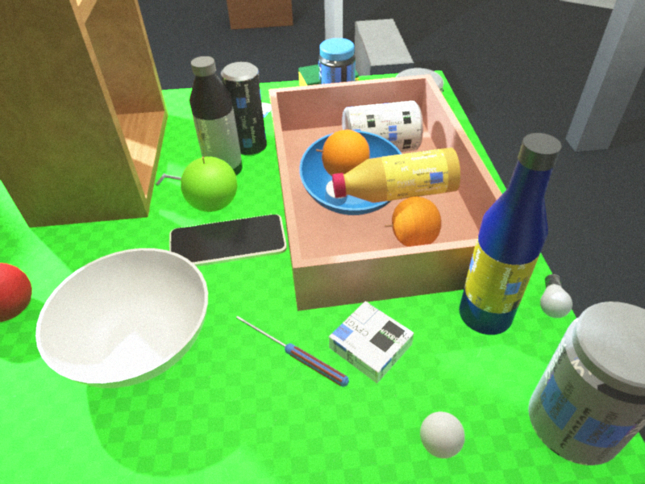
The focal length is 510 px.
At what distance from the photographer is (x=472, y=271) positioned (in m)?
0.531

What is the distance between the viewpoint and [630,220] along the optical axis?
74.92 inches

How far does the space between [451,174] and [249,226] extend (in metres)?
0.268

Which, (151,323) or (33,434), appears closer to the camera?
(33,434)

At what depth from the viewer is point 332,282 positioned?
1.864ft

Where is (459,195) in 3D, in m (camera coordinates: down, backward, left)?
(-0.066, -0.727, -0.194)

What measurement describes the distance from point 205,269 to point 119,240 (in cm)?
13.4

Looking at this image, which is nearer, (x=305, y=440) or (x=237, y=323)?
(x=305, y=440)

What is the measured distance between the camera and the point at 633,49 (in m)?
1.888

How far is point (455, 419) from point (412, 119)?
44.4cm

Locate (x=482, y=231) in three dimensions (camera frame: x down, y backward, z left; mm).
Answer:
(-10, -492, -153)

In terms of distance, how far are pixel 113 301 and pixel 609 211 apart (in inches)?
74.72

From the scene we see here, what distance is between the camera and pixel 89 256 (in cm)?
66.5

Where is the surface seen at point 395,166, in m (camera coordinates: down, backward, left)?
(-0.091, -0.622, -0.088)

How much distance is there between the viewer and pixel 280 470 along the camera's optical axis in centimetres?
46.9

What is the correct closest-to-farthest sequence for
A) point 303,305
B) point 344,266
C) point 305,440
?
1. point 305,440
2. point 344,266
3. point 303,305

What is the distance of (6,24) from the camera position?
1.701 feet

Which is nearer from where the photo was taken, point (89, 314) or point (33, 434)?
point (33, 434)

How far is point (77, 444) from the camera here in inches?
19.33

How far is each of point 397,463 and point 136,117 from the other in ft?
2.255

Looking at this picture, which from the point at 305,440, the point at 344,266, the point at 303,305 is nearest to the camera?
the point at 305,440

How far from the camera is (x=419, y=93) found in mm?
838

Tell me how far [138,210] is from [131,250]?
13.3 cm
